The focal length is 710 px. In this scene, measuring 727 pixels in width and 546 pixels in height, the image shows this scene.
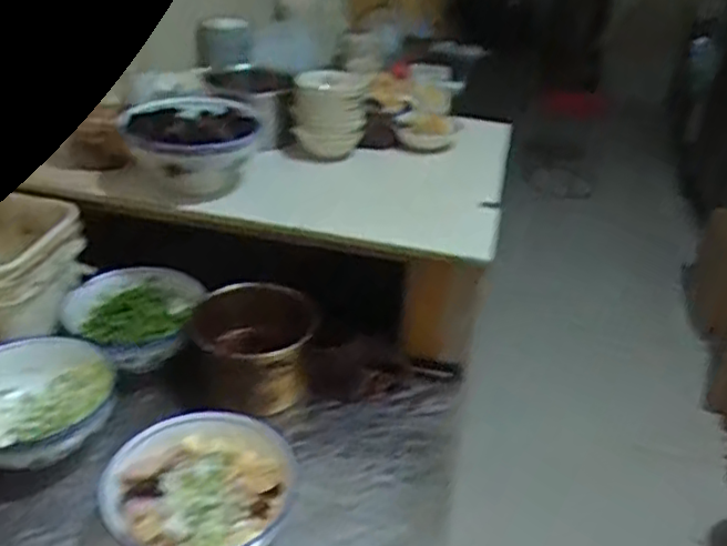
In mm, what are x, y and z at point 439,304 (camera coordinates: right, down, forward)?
(106, 44, 982)

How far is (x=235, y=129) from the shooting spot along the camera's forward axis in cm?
102.5

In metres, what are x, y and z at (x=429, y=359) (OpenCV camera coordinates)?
(0.098, 0.128, 1.050)

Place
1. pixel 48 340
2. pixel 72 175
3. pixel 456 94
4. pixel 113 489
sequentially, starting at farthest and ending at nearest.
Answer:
pixel 456 94 > pixel 72 175 > pixel 48 340 > pixel 113 489

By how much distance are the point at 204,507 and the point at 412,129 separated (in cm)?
69.8

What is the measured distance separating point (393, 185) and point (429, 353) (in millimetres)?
289

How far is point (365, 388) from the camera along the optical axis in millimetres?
977

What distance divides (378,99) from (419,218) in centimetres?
29.1

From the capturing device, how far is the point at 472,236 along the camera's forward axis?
1.126 m

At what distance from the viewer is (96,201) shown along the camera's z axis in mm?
1039

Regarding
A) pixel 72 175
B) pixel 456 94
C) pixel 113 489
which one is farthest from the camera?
pixel 456 94

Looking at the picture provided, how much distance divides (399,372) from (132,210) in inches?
17.98

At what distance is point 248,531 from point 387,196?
2.007 ft

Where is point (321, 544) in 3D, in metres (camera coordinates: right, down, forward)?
(-0.047, 0.305, 0.794)

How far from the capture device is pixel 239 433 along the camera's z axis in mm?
827

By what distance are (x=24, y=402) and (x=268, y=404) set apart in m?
0.310

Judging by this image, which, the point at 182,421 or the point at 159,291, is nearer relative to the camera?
the point at 182,421

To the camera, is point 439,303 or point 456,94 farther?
point 456,94

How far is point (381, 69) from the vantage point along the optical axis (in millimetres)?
2334

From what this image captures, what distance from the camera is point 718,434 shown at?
6.381ft

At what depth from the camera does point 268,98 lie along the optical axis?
115.0 centimetres

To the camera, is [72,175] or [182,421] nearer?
[182,421]

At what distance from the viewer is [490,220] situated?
3.567 feet
